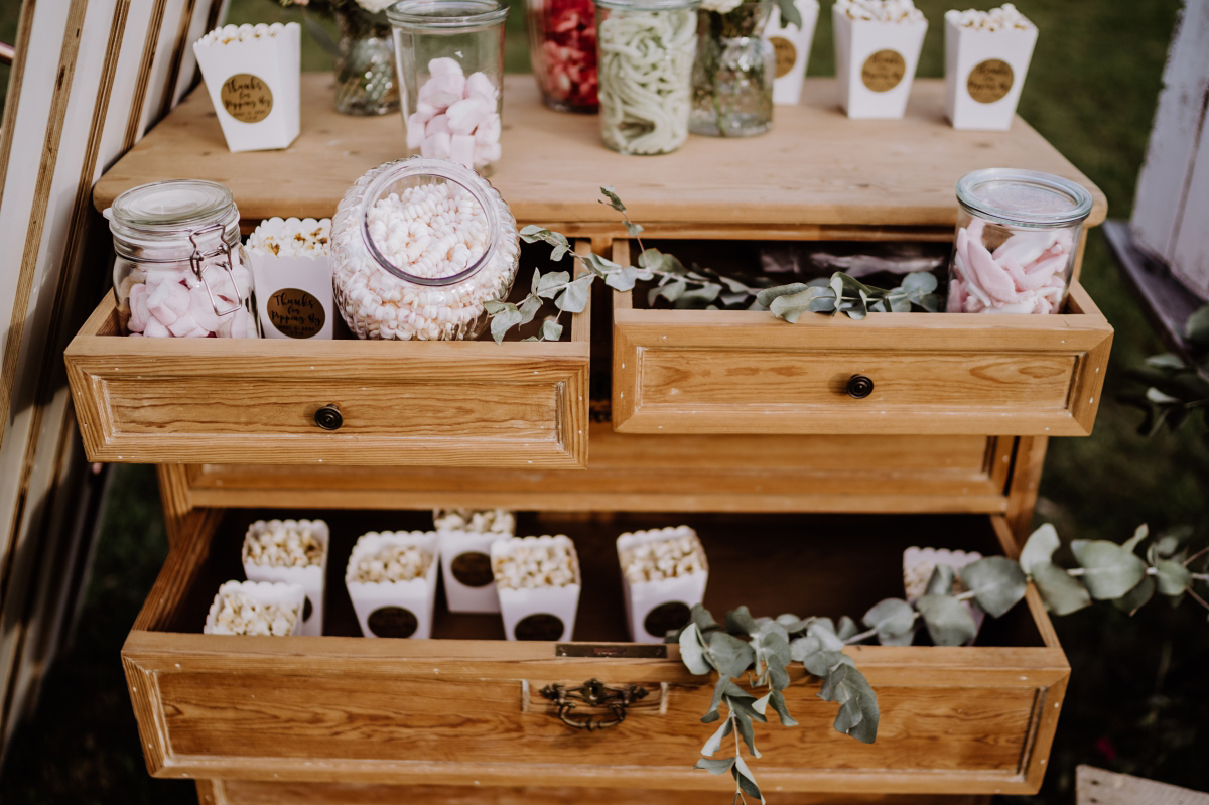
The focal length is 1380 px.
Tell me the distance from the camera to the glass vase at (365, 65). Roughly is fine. About 135 centimetres.
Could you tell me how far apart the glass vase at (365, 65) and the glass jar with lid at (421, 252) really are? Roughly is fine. About 38 centimetres.
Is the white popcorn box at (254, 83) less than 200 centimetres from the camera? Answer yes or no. Yes.
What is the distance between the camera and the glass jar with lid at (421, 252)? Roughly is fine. About 105 centimetres.
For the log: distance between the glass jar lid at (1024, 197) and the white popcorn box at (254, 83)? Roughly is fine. About 68 centimetres.
